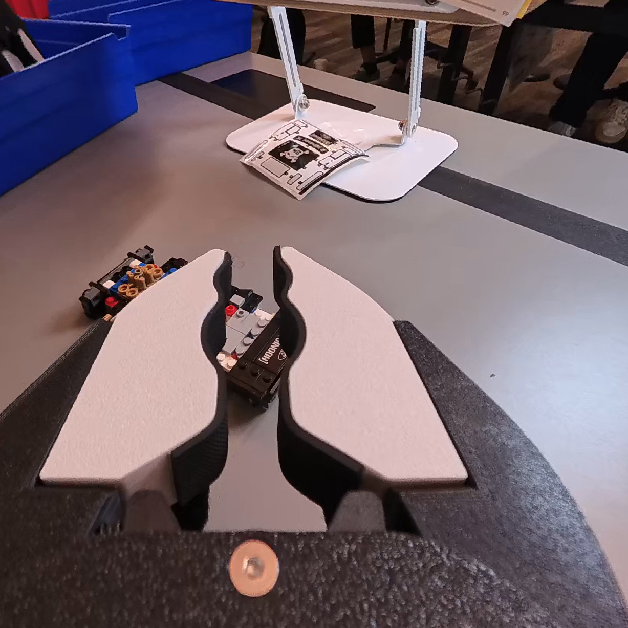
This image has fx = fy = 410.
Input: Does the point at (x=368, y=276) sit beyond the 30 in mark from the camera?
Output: No
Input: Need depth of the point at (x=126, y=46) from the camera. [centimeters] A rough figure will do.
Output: It's roughly 46 cm from the lens.
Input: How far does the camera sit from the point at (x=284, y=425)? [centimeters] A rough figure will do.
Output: Looks like 7 cm.
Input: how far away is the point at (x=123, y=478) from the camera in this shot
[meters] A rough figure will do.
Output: Roughly 0.06 m from the viewpoint.
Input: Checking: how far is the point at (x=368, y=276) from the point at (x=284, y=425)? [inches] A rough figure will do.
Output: That's roughly 10 in.
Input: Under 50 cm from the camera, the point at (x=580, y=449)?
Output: Yes
